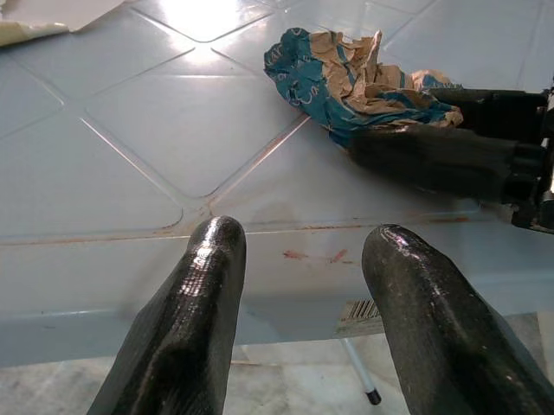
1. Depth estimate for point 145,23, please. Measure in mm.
approx. 276 mm
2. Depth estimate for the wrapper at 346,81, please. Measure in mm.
approx. 179 mm
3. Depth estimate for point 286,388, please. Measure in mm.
approx. 825 mm
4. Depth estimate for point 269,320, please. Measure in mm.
approx. 132 mm
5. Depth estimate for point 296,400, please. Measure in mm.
approx. 812 mm
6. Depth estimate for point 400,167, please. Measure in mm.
approx. 153 mm
